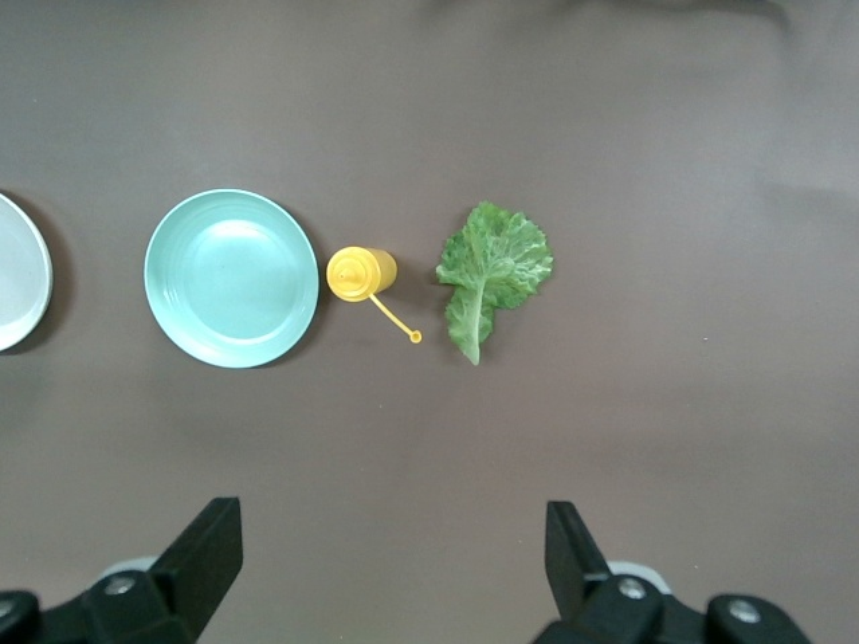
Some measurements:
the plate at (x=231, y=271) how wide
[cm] 19.7 centimetres wide.
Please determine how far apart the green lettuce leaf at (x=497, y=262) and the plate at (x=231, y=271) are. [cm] 30.3 centimetres
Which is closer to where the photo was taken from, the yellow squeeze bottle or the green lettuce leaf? Looks like the yellow squeeze bottle.
